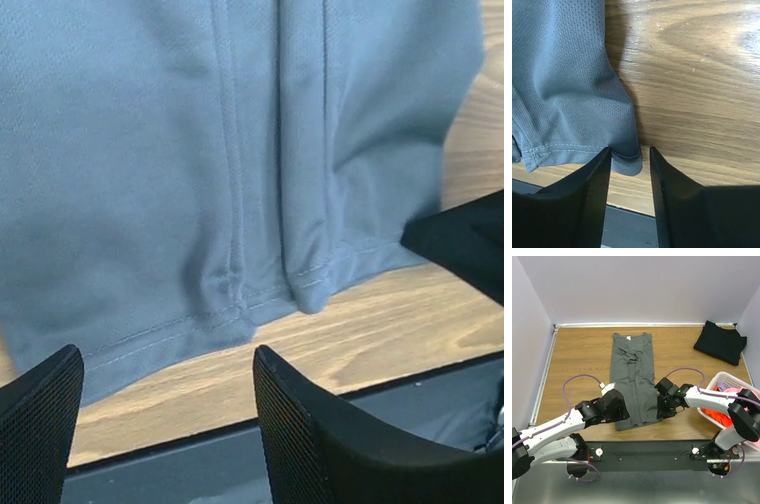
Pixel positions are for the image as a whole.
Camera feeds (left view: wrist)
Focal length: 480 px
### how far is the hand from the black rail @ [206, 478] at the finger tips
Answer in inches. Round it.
6

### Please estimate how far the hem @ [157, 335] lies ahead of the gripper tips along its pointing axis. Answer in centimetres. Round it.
4

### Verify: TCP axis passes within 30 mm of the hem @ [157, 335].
nope

